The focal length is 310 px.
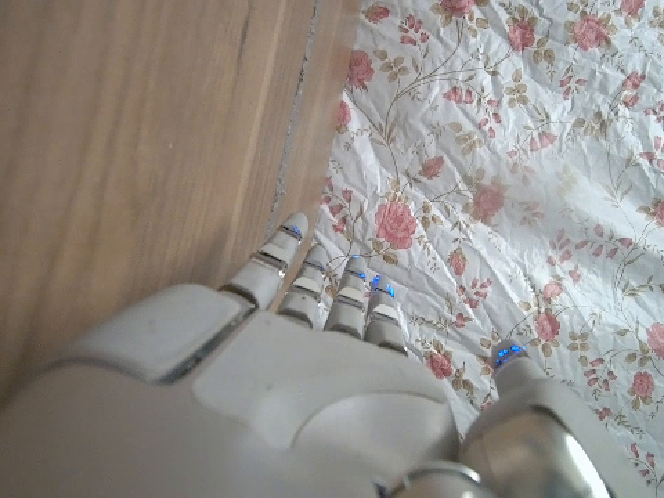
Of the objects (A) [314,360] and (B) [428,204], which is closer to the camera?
(A) [314,360]

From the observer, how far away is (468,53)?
1.745 feet

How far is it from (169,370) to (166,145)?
0.101m

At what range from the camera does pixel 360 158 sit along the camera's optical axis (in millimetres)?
558

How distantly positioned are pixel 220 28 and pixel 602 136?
0.656 metres

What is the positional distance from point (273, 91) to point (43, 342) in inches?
7.50

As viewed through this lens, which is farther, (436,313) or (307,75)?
(436,313)

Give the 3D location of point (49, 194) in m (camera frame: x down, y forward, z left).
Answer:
(-0.013, 0.095, 0.074)

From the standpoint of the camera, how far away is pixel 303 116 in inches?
12.92

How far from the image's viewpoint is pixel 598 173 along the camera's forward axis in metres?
0.515

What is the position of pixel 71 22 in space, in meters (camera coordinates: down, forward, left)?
(-0.053, 0.092, 0.065)

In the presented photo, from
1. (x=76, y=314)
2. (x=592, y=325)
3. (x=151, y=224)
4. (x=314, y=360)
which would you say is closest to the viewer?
(x=314, y=360)

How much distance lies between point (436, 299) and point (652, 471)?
0.510 metres

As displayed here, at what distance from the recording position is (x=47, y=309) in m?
0.101

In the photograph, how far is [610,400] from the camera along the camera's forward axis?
49.8 cm

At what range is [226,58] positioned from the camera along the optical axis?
167mm

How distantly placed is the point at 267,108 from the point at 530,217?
0.502 metres

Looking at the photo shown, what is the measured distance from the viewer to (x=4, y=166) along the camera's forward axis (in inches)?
3.31

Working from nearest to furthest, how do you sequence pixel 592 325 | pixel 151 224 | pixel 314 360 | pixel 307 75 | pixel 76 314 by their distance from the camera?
pixel 314 360
pixel 76 314
pixel 151 224
pixel 307 75
pixel 592 325

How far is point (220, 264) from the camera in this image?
0.686 ft

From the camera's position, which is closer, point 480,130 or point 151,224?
point 151,224

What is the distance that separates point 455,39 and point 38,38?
2.005 ft

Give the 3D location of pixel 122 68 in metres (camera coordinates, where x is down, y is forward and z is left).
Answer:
(-0.052, 0.109, 0.064)
